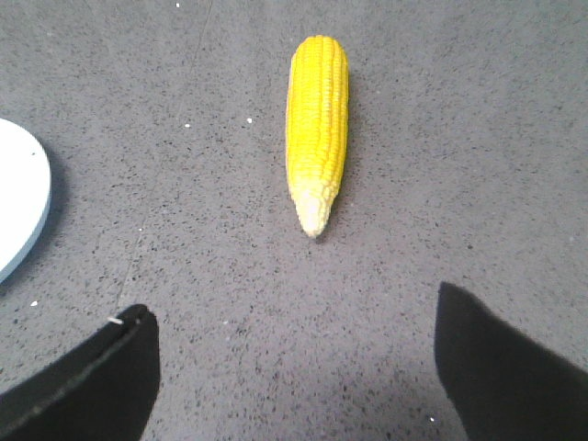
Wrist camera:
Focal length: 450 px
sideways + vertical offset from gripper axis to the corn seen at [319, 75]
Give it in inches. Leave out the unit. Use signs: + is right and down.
(0.7, -1.8)

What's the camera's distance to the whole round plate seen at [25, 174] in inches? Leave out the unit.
13.7

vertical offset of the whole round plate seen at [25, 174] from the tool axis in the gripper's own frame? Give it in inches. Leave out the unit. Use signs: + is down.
1.0

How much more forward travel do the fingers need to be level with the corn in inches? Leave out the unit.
10.5

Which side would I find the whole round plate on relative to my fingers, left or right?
left

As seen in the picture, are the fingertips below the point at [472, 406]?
no

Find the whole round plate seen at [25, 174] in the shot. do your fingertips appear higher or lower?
lower

